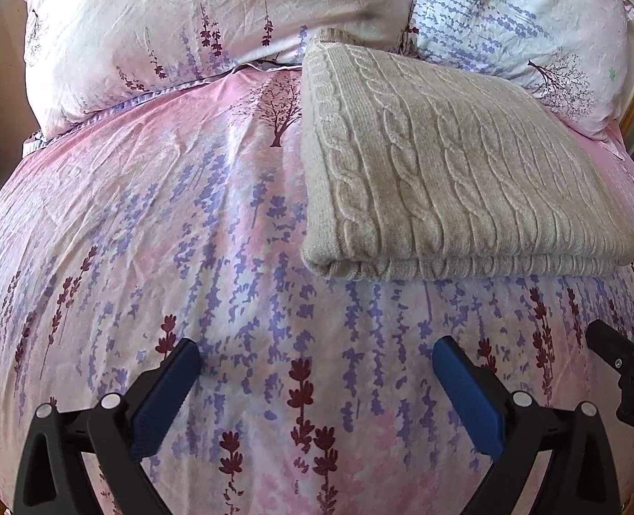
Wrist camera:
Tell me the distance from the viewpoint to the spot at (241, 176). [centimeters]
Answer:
16.3 cm
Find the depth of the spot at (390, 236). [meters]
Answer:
0.104 m
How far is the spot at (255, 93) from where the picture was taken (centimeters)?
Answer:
22.3 cm
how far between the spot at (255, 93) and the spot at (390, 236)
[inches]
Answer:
8.1 in
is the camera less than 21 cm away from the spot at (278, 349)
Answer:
Yes
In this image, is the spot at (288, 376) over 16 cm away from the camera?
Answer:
No
